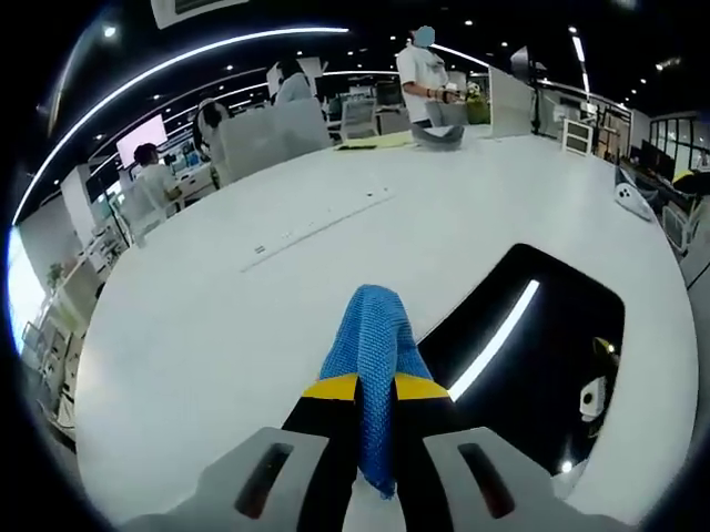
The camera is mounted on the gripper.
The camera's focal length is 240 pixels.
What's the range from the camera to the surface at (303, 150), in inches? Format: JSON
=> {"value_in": 34.3}
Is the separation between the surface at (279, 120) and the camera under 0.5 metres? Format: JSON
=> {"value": false}
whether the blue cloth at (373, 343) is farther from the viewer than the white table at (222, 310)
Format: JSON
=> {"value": false}
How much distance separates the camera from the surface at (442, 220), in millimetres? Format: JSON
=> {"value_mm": 292}
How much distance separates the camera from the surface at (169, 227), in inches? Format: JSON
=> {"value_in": 19.5}
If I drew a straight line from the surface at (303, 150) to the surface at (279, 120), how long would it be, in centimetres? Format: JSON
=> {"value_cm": 17.8}
